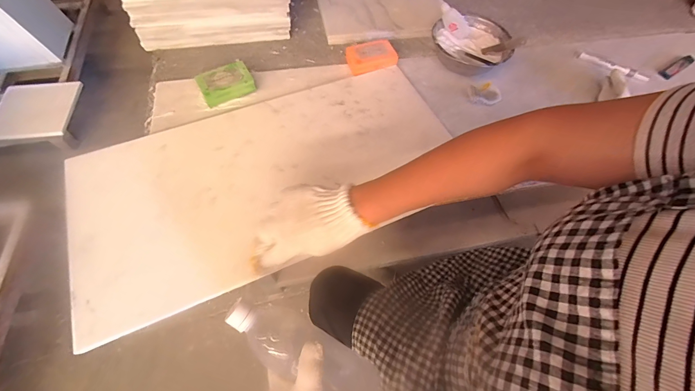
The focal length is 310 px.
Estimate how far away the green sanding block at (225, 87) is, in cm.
57.2
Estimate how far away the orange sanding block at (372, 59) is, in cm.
62.7
